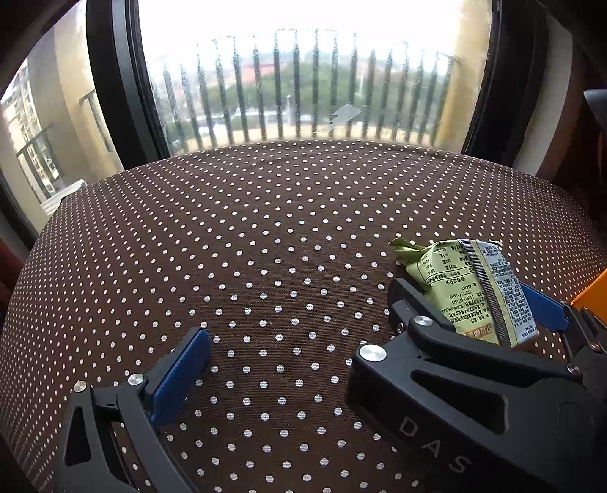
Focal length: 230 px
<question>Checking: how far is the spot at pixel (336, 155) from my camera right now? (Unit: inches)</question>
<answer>The camera is 9.2 inches from the spot at pixel (336, 155).</answer>
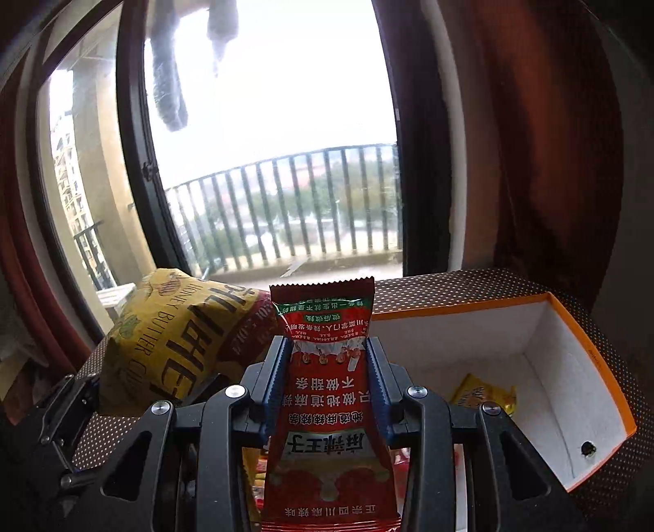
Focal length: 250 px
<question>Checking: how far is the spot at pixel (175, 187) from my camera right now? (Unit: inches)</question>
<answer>The camera is 24.1 inches from the spot at pixel (175, 187).</answer>
